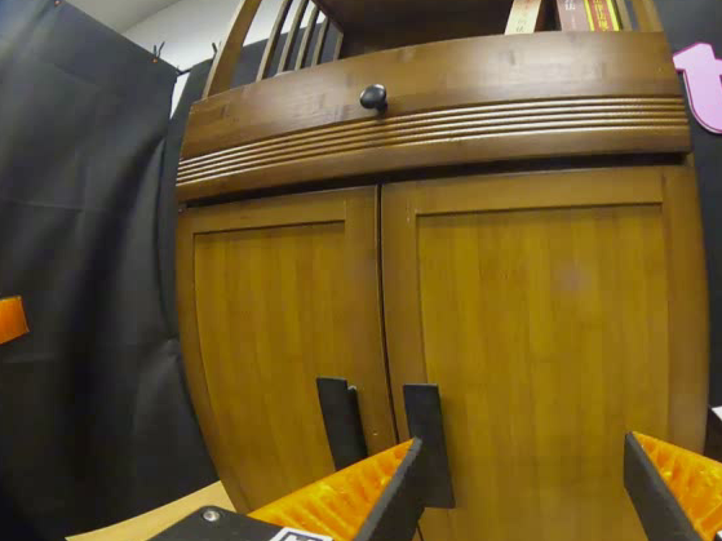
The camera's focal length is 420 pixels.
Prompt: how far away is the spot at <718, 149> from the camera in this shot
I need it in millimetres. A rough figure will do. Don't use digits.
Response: Six hundred twenty-two millimetres.

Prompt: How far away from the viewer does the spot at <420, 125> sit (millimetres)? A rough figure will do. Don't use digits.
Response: Three hundred sixty-three millimetres.

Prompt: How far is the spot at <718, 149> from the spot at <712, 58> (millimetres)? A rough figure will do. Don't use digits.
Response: Three hundred nine millimetres.

